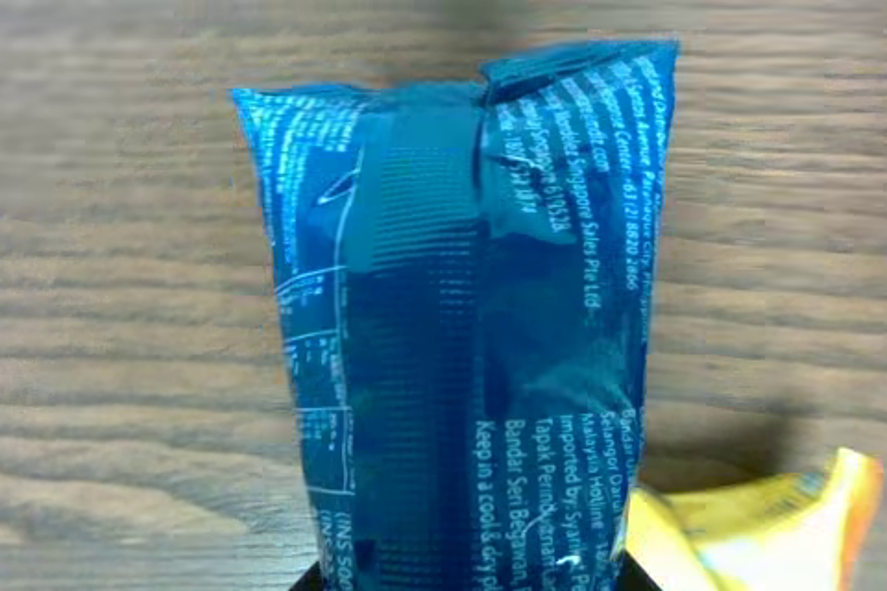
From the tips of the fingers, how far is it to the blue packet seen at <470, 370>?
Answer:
Estimated at 4.6 cm.
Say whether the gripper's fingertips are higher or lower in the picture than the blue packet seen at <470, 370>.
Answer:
The gripper's fingertips are lower in the picture.
